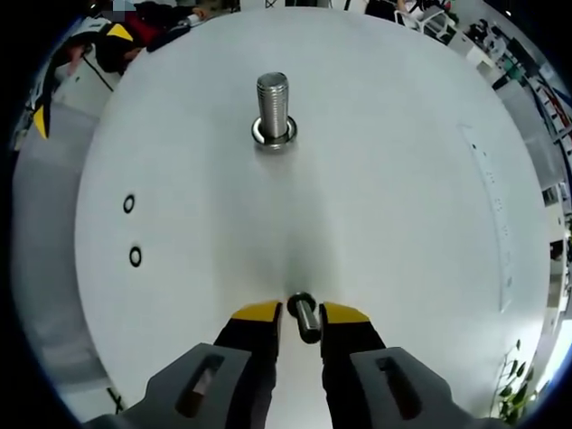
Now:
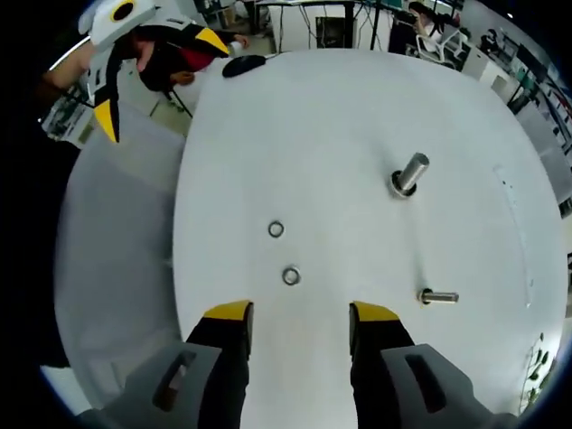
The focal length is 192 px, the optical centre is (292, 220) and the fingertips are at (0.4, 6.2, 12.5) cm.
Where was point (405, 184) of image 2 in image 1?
[274, 130]
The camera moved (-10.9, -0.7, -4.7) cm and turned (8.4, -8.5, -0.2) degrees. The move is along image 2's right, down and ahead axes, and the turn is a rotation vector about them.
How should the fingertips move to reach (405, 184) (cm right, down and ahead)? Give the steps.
In image 1: (274, 130)
Lens distortion: too large to triangulate
Depth by eye ~ 18.0 cm
Right of the camera ~ 12.2 cm
Down from the camera ~ -3.9 cm
From the fingertips = (right, down, depth) - fingertips = (12.2, -3.9, 18.0) - (0.4, 6.2, 12.5) = (11.8, -10.1, 5.5) cm
Between the fingers? no
